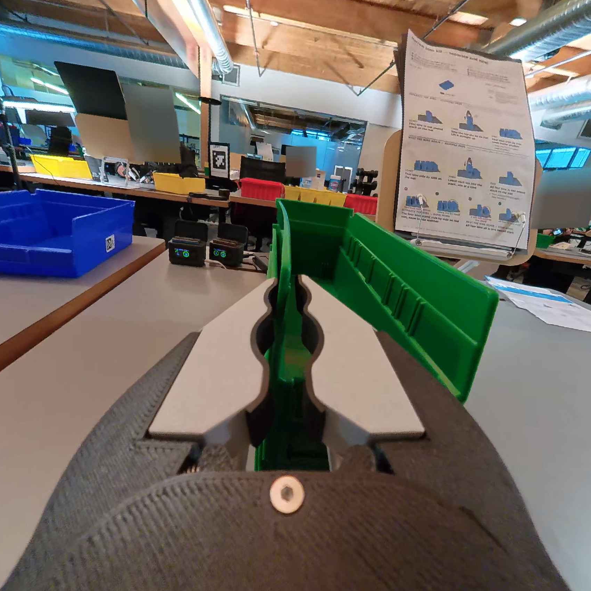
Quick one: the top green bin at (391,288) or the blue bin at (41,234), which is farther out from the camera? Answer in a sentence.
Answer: Ranking the blue bin at (41,234) and the top green bin at (391,288) by depth, the farther comes out as the blue bin.
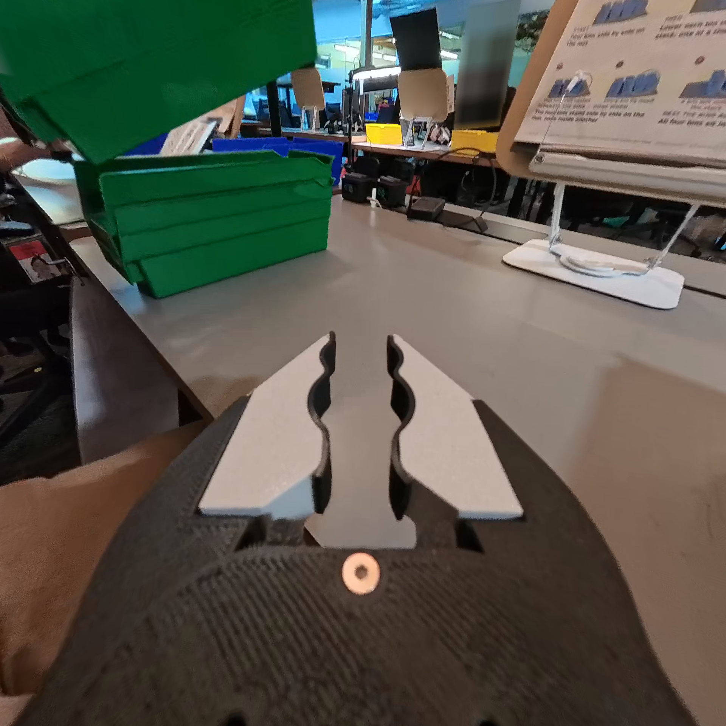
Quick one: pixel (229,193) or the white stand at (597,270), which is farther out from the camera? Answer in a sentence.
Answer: Ranking the white stand at (597,270) and pixel (229,193) by depth, the farther comes out as the white stand at (597,270).
